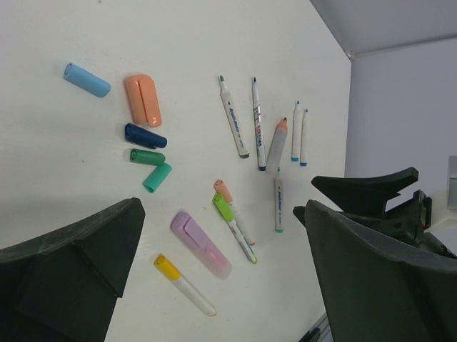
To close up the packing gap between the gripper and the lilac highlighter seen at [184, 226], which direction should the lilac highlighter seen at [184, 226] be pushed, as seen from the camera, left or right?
right
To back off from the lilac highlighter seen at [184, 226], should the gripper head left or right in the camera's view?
right
